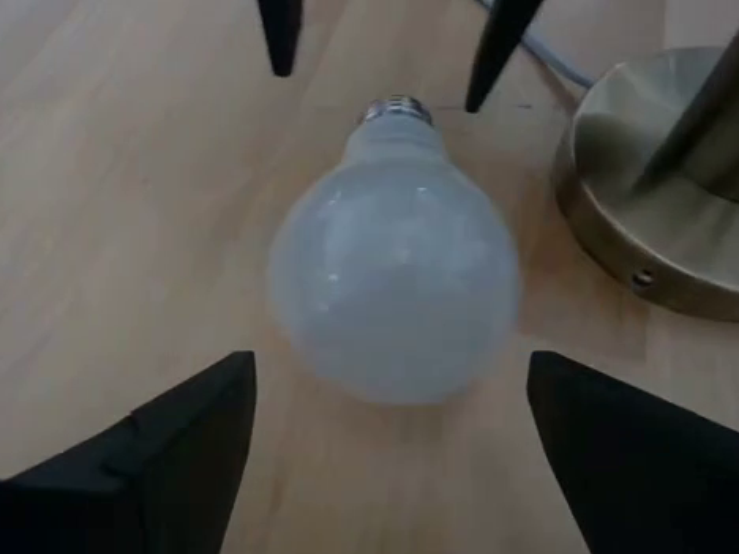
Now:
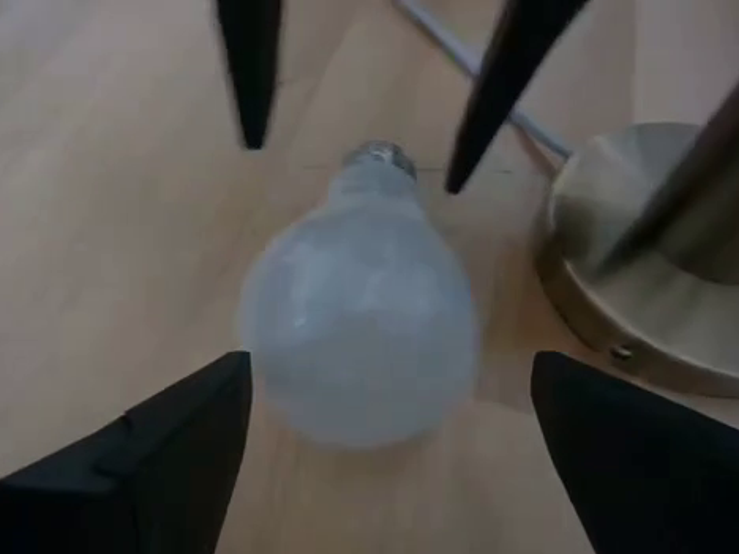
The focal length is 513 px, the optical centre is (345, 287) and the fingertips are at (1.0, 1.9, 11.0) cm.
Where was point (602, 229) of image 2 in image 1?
[625, 157]
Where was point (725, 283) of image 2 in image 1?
out of view
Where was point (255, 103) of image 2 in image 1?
[283, 29]
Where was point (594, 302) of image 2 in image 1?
[617, 229]
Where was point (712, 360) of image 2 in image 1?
out of view
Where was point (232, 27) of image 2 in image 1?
out of view
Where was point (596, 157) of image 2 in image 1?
[618, 85]
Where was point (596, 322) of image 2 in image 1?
[618, 248]
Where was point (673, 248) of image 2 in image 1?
[699, 171]
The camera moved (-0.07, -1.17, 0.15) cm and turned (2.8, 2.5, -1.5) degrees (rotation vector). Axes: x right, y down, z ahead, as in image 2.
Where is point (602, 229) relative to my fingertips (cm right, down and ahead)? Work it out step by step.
In image 1: (625, 157)
Lens distortion: small
Without the rotation = (625, 157) rotated by (-2.8, -2.5, 1.5) degrees = (597, 193)
Parallax in y = 193 - 229 = -36 px
Pixels from centre = 193 - 287 = -94 px
Depth = (focal length * move down - pixels from centre * move ahead) / parallax = (513 * (-1.17) - (-94) * 0.15) / (-36) = (-600.21 - (-14.1)) / (-36) = -586.11 / (-36) = 16.3 cm
Right of the camera = (x - centre x) * depth / focal length = (602 - 345) * 16.3 / 513 = 8.2 cm
Down from the camera = (y - centre y) * depth / focal length = (229 - 287) * 16.3 / 513 = -1.8 cm
Offset = (right, down, depth) - fingertips = (8.2, -1.8, 16.3) - (1.0, 1.9, 11.0) = (7.2, -3.7, 5.3) cm
Is that point where the fingertips would close? no
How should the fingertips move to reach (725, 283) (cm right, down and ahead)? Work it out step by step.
In image 1: out of view, so can't triangulate
Depth by eye: about 14.7 cm
Right of the camera: about 11.1 cm
Down from the camera: about -0.1 cm
Offset = (right, down, depth) - fingertips = (11.1, -0.1, 14.7) - (1.0, 1.9, 11.0) = (10.1, -2.0, 3.7) cm
Is that point where the fingertips would close? no
